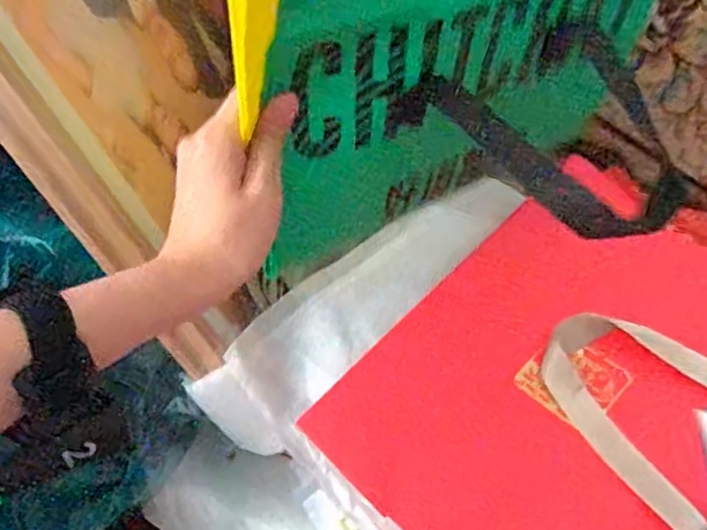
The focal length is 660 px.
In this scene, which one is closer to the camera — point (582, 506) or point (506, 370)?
point (582, 506)

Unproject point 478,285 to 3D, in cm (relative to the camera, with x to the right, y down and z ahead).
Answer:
(10.0, 1.8, 54.3)

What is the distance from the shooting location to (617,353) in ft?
1.665

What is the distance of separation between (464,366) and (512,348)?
42 mm

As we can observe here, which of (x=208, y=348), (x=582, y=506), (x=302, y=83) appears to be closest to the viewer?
(x=302, y=83)

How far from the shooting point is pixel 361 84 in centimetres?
37.4

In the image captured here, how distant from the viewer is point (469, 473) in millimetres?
475

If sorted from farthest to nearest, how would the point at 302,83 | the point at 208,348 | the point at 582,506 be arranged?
the point at 208,348
the point at 582,506
the point at 302,83

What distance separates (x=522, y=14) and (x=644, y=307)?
0.861 ft

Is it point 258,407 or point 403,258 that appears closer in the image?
point 258,407

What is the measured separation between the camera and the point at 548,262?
0.557 m

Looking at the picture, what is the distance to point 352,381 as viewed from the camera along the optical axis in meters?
0.494

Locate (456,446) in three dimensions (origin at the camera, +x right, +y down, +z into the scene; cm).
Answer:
(7.5, 13.3, 48.4)

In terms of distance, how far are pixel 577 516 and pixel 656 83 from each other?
1.655ft

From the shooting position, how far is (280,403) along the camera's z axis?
500 mm

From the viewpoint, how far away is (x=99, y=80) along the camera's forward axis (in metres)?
0.485

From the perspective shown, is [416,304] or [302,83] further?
[416,304]

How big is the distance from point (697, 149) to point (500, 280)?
361mm

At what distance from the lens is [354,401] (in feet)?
1.605

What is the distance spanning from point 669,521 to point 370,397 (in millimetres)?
208

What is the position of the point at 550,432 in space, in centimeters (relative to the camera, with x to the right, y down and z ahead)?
(14.1, 12.2, 48.3)

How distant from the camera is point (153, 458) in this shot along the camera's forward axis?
1.676 ft

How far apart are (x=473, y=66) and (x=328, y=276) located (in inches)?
7.85
